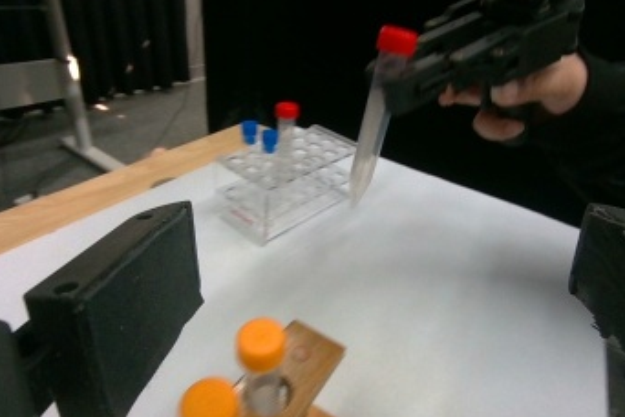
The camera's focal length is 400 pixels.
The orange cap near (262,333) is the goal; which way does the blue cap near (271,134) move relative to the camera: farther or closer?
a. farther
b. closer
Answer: b. closer
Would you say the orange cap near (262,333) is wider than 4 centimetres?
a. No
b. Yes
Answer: a. No
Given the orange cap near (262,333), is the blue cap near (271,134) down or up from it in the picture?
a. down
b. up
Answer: b. up
